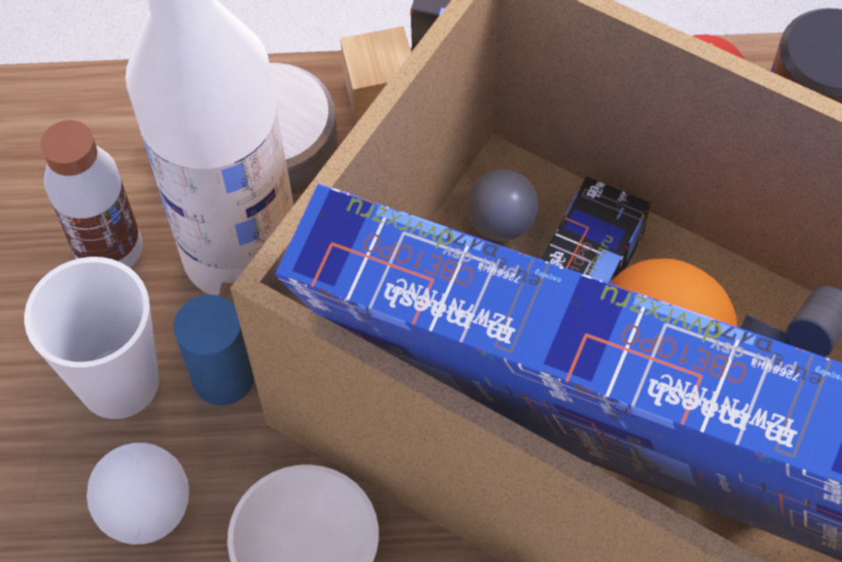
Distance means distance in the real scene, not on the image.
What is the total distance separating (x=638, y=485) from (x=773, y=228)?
175 millimetres

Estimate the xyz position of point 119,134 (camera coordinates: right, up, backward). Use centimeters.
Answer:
(-20.2, 9.8, -100.1)

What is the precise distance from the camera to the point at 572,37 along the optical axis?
0.86 meters

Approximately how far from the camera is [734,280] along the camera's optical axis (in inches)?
36.81

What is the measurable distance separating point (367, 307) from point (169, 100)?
17.7cm

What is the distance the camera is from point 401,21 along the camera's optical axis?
1.82m

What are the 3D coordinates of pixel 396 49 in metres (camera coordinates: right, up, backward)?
(-0.016, 0.151, -0.977)

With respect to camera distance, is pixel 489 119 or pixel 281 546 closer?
pixel 281 546

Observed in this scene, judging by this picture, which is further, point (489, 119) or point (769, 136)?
point (489, 119)

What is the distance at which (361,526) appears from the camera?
0.85 meters

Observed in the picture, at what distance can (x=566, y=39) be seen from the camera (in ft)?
2.84

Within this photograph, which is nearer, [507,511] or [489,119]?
[507,511]

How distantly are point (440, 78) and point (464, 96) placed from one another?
0.182 ft

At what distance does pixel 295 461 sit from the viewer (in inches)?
34.83

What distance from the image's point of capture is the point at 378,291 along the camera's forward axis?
671mm

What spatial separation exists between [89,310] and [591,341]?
36.1 cm

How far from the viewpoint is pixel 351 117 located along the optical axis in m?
1.00
